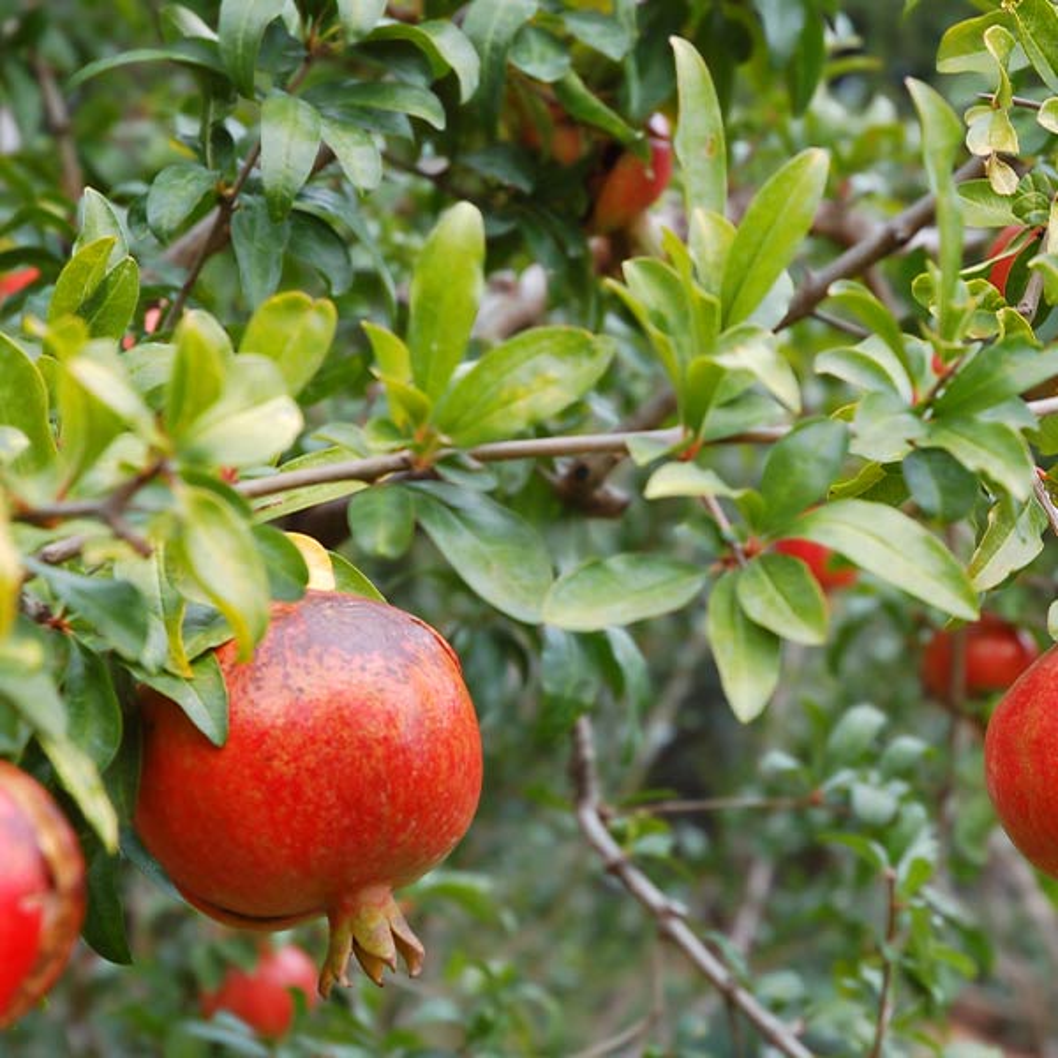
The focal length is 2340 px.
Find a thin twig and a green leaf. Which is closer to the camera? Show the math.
Thin twig: pixel (658, 900), depth: about 103.4 cm
Green leaf: pixel (445, 297), depth: about 56.5 cm
Compare the depths: 56.5 < 103.4
Closer to the camera: green leaf
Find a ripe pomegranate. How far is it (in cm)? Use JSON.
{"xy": [320, 776], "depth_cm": 57.1}
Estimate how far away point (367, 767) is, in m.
0.57
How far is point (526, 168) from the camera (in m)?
0.90
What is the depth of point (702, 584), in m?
0.56
